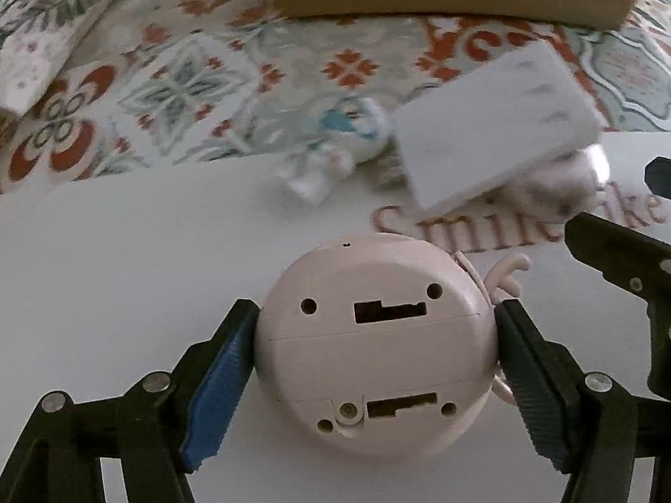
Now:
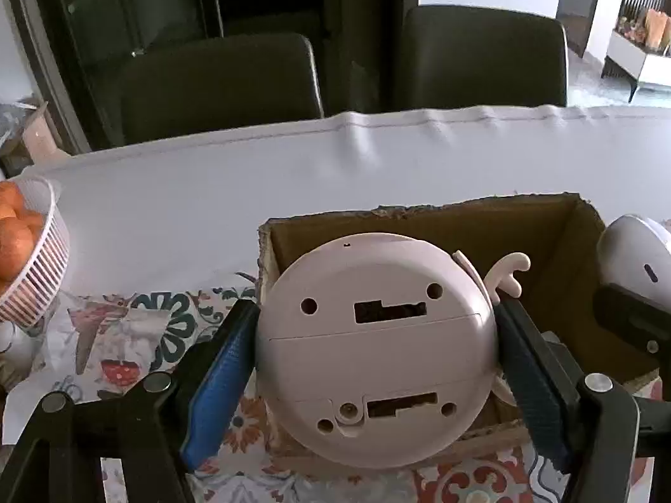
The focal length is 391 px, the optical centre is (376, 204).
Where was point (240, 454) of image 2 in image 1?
[205, 16]
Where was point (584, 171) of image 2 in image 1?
out of view
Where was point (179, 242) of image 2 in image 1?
out of view
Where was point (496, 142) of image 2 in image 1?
out of view
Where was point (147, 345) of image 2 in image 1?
out of view
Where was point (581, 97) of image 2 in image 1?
out of view
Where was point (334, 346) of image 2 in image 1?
moved
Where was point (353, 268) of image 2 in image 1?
moved
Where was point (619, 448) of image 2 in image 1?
on the gripper
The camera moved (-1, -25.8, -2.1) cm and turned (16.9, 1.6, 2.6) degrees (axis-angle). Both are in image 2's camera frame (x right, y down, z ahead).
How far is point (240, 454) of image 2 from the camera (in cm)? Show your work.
Match in image 1: (205, 16)
Lens distortion: too large to triangulate
Estimated depth ≈ 26.3 cm
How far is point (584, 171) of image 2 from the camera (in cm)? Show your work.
Match in image 1: out of view, so can't triangulate
Estimated depth ≈ 52.2 cm
